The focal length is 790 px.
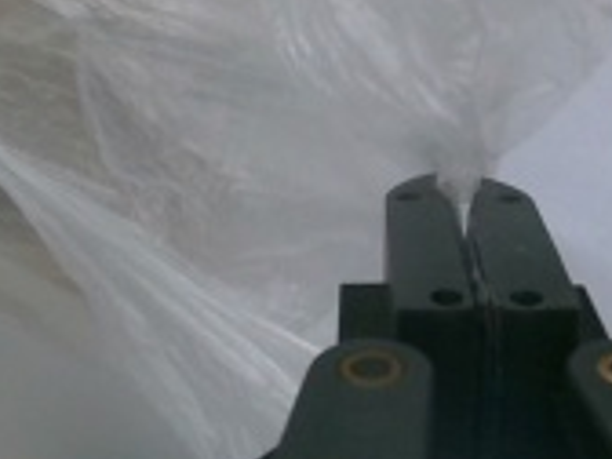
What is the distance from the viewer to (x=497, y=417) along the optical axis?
80 mm

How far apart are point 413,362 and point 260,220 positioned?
0.321ft

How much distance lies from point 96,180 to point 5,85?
2.9 centimetres

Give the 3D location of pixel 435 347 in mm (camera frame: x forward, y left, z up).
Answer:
(81, -13, -12)

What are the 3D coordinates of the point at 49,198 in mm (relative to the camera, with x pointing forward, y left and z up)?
(172, 53, 7)

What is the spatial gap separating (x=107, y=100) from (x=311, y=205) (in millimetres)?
49

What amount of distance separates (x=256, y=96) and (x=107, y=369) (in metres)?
0.121

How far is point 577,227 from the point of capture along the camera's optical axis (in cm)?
25.6

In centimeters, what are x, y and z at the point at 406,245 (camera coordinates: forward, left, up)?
(9.5, -1.2, -0.2)

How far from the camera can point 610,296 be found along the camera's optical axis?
0.237 m

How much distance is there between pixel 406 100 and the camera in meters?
0.151

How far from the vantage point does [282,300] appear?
16.7cm

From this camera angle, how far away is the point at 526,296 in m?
0.083

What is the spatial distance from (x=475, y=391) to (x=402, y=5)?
94 mm

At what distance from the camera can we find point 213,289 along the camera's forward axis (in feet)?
0.549

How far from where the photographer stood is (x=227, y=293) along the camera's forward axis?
0.168 meters

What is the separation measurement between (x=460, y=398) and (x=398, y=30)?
9.1 centimetres

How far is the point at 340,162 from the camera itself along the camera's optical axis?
0.159m
